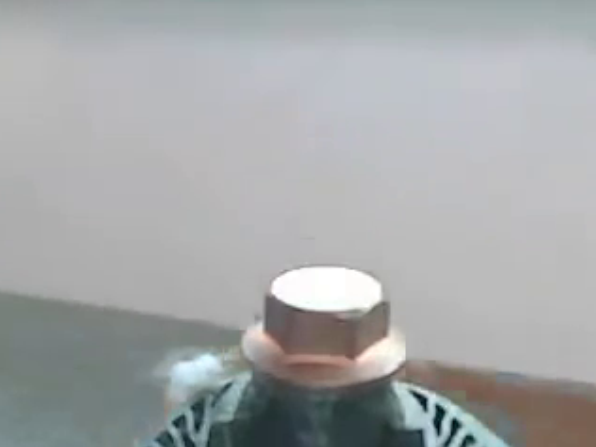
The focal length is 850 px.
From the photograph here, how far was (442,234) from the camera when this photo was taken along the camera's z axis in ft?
1.634

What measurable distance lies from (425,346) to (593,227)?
136 millimetres

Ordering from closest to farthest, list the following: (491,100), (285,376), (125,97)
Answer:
1. (285,376)
2. (491,100)
3. (125,97)

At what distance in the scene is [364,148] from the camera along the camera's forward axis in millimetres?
505

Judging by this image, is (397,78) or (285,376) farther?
(397,78)

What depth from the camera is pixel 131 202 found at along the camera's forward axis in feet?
2.018

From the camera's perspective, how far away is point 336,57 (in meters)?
0.494

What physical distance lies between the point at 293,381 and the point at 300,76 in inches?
16.47

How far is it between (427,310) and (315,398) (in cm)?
42.4

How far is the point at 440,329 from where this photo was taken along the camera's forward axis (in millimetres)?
521

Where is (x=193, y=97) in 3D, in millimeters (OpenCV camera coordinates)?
(-66, -80, 556)

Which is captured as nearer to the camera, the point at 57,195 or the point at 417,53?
the point at 417,53

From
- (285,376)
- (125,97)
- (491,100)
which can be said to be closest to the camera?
(285,376)

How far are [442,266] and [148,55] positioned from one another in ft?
0.762

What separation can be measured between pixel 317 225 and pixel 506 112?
146 millimetres

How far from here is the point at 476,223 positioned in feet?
1.590

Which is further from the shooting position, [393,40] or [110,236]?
[110,236]

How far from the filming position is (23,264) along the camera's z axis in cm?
70.0

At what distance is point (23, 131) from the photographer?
0.643 m

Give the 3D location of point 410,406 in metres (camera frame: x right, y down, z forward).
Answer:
(0.015, 0.025, 0.114)

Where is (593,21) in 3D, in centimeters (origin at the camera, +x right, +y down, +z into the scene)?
(14.7, -10.1, 41.5)

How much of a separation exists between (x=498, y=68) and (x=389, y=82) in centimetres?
6.5

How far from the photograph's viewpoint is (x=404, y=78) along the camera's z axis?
477 mm
